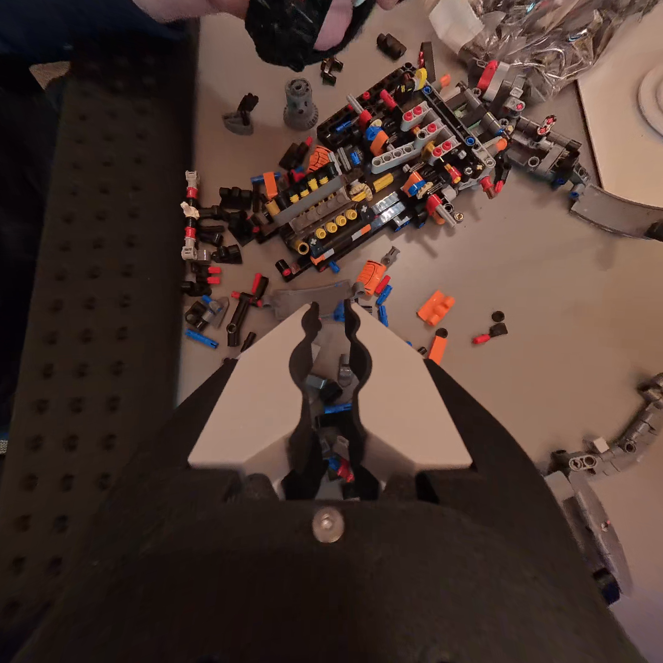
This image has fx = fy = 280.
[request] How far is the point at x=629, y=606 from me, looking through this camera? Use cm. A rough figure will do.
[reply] 17
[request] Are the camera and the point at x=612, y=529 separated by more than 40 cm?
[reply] No
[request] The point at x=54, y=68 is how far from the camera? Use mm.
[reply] 296
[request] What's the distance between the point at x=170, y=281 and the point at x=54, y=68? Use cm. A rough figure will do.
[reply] 32
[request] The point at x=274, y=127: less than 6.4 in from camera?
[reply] No
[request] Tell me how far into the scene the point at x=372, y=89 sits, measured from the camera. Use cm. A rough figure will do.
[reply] 23
